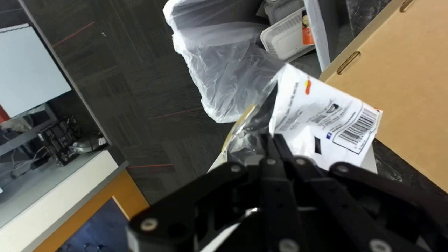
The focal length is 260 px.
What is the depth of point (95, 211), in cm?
236.9
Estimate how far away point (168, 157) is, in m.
2.330
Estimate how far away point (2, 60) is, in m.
1.932
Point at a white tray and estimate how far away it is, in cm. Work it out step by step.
Pixel: (282, 40)
Endpoints: (280, 20), (299, 56)
Size in the image = √((299 - 280)² + (56 - 20)²) = 41 px
True size ≈ 15.1 cm
Distance from the camera = focal length × true size / size in the image = 260 × 15.1 / 41 = 95.8 cm
